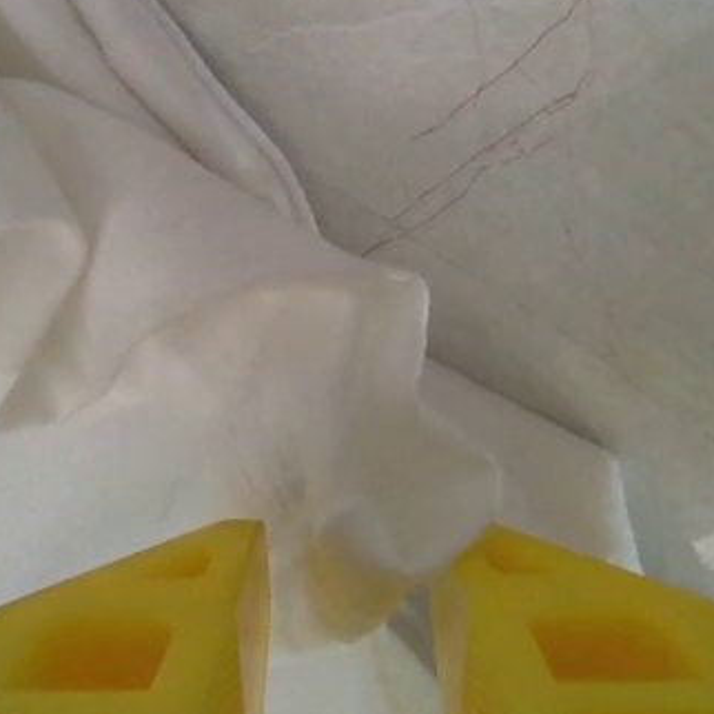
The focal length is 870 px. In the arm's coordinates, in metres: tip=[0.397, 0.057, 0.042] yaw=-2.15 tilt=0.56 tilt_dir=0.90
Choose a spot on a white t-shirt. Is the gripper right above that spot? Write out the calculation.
White t-shirt: pixel (344, 433)
Where the gripper would land: (347, 564)
Error right in the picture ≈ -0.002 m
Error up in the picture ≈ 0.013 m
Picture right, in the arm's axes = (cos(yaw), sin(yaw)) = (cos(-2.15), sin(-2.15)) = (-0.547, -0.837)
Picture up, in the arm's axes = (-sin(yaw), cos(yaw)) = (0.837, -0.547)
Move = error right · picture right + error up · picture up = -0.002 · (-0.547, -0.837) + 0.013 · (0.837, -0.547) = (0.012, -0.005) m
Target = tip + move = (0.397, 0.057) + (0.012, -0.005) = (0.409, 0.052) m
Distance to move = √(0.012² + (-0.005)²) = 0.013 m
Lined up (within 0.02 m)? 0.013 < 0.02, so yes
